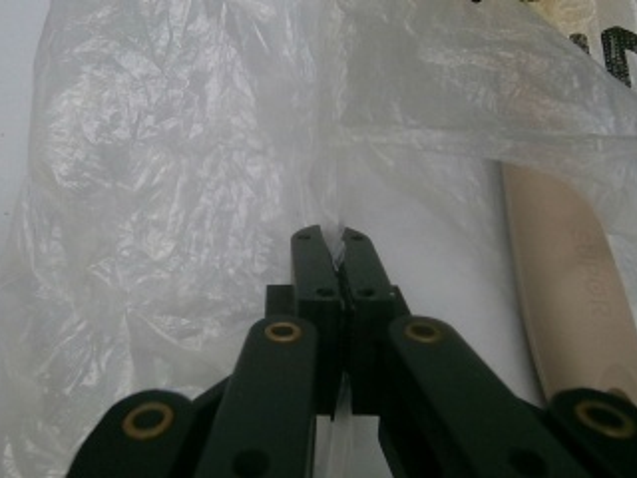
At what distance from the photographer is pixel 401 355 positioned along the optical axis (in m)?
0.068

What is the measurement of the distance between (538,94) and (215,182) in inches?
5.21

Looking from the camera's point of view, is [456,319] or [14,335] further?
[456,319]

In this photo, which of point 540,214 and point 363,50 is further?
point 363,50

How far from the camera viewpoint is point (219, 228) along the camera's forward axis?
12.7cm

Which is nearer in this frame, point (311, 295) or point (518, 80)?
point (311, 295)

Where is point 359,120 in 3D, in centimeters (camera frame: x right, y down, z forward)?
(1.5, -4.5, 16.5)

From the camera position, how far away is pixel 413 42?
0.179 metres

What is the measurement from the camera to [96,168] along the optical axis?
0.396 ft

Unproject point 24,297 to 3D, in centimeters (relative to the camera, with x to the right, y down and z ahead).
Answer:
(-6.4, 1.3, 8.9)

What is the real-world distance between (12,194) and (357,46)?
0.133 metres

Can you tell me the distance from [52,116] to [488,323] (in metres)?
0.140

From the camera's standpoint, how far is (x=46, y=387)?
0.083 m

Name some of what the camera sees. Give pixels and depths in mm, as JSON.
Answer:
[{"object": "pale wooden handle", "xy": [584, 289], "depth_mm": 116}]

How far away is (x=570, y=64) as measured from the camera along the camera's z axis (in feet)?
0.595

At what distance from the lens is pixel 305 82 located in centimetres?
16.4

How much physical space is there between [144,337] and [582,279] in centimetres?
11.2

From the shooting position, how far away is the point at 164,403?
5.9cm
